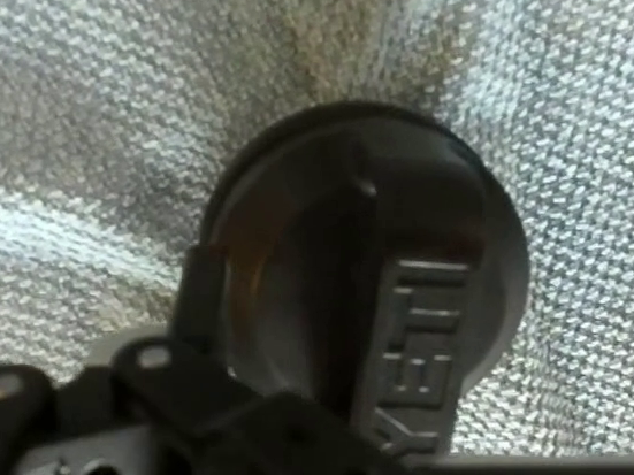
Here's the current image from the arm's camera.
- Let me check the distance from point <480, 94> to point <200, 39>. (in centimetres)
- 7.8 centimetres.
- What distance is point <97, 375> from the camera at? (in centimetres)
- 12.0 centimetres.
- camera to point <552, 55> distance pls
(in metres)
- 0.235 metres.
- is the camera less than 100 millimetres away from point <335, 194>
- No.
